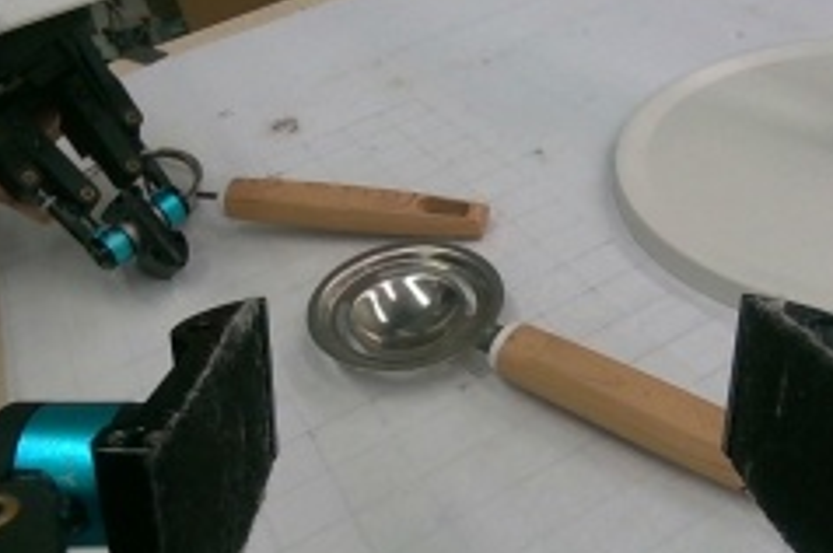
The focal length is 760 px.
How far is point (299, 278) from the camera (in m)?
0.328
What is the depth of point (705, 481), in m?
0.220
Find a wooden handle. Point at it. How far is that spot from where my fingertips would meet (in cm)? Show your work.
Where the fingertips would meet: at (484, 364), depth ~ 11.2 cm
Wooden handle: at (652, 414), depth ~ 22.0 cm
Forward = object depth - fingertip depth = 22.0 - 11.2 = 10.8 cm
Right of the fingertips ~ 5.7 cm
Down from the fingertips ~ 2.1 cm
Total distance = sqrt(forward**2 + right**2 + down**2) = sqrt(10.8**2 + 5.7**2 + 2.1**2) = 12.4 cm
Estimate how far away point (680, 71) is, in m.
0.406
